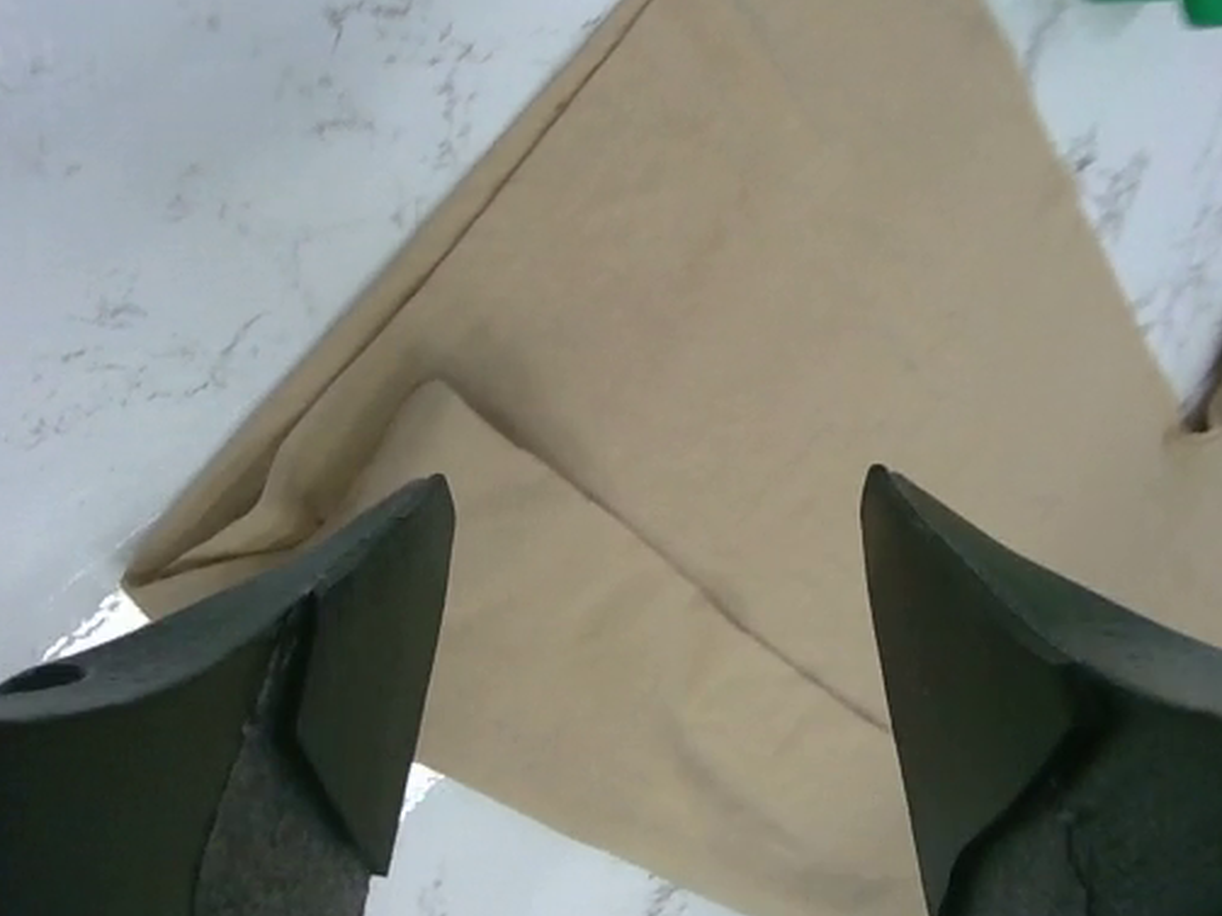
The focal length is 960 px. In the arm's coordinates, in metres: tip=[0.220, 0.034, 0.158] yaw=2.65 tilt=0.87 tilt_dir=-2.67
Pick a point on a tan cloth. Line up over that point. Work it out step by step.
Tan cloth: pixel (776, 253)
Spot straight below the gripper: (365, 357)
Error right in the image ~ 0.151 m
Error up in the image ~ 0.022 m
Image right, in the arm's axes = (cos(yaw), sin(yaw)) = (cos(2.65), sin(2.65)) = (-0.882, 0.472)
Image up, in the arm's axes = (-sin(yaw), cos(yaw)) = (-0.472, -0.882)
Move = error right * image right + error up * image up = 0.151 * (-0.882, 0.472) + 0.022 * (-0.472, -0.882) = (-0.144, 0.052) m
Target = tip + move = (0.220, 0.034) + (-0.144, 0.052) = (0.076, 0.086) m
Length of the move = sqrt((-0.144)**2 + 0.052**2) = 0.153 m
Already lined up (within 0.02 m)? 0.153 >= 0.02, so no
